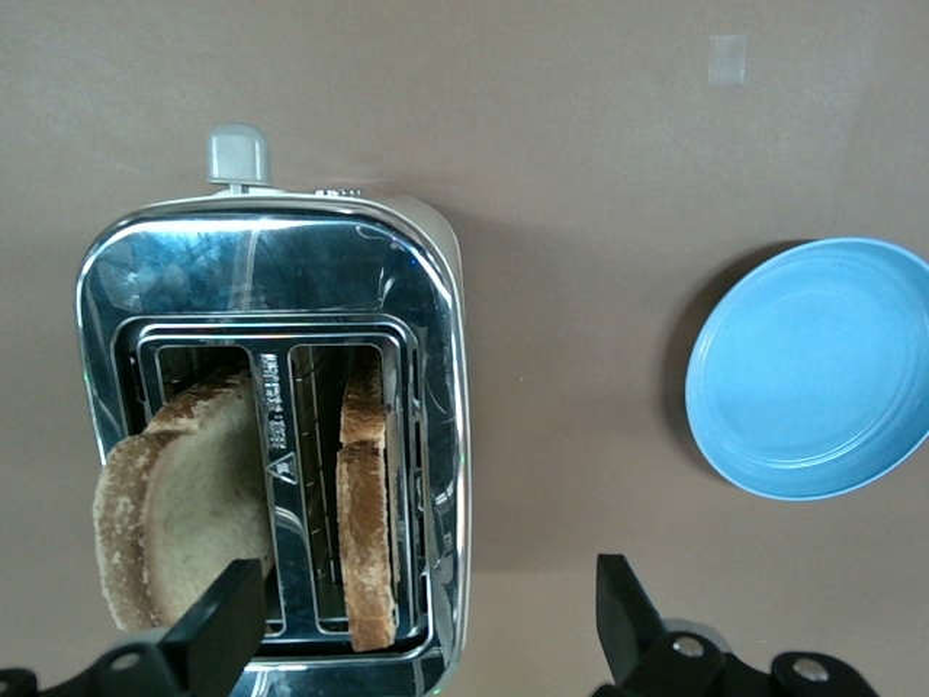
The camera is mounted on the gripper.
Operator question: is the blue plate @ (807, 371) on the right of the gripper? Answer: yes
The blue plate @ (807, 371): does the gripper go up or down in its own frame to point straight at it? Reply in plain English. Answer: To aim directly at the blue plate @ (807, 371), the end effector must shift, in its own frame, up.
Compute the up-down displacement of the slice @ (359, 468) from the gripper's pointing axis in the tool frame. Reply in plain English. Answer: Just 1.7 centimeters up.
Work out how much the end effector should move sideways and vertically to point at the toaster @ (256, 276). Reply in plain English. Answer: It needs 7.0 centimeters to the left and 8.7 centimeters up.
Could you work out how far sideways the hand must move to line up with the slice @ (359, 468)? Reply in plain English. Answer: Roughly 3.0 centimeters to the left for the slice @ (359, 468).
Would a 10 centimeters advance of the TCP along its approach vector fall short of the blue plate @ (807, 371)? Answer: yes
